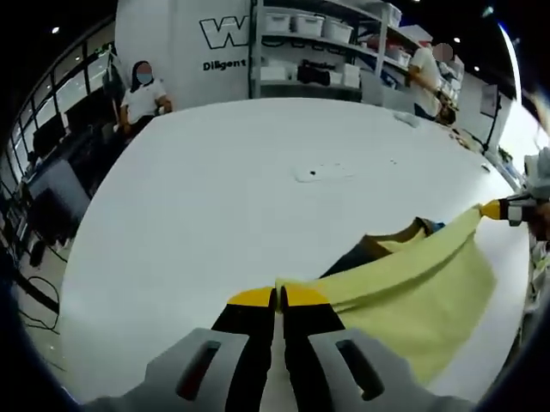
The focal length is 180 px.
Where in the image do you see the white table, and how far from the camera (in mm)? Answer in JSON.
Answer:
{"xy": [258, 189], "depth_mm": 273}

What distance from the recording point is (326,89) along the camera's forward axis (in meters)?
2.06

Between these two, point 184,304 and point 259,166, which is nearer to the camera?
point 184,304

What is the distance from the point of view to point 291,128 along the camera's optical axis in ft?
1.48

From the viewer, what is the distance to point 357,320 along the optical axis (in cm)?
12.9

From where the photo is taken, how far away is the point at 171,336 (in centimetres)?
12.0

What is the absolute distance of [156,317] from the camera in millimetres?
131

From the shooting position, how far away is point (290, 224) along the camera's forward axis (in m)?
0.23

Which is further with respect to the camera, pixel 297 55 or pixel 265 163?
pixel 297 55

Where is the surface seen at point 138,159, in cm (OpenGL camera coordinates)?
(-35.2, 11.7, -34.7)

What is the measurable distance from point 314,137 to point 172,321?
1.450ft

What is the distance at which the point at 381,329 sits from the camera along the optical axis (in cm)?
12.1

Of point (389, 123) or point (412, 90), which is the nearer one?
point (389, 123)

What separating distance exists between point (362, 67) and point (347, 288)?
3107 millimetres

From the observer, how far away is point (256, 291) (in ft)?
0.33

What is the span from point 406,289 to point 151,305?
0.917 feet

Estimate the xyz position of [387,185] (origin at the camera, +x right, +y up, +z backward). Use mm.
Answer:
(199, 37, -295)

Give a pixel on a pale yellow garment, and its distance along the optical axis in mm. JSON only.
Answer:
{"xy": [412, 287], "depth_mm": 154}

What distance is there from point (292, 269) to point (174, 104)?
7.823 feet
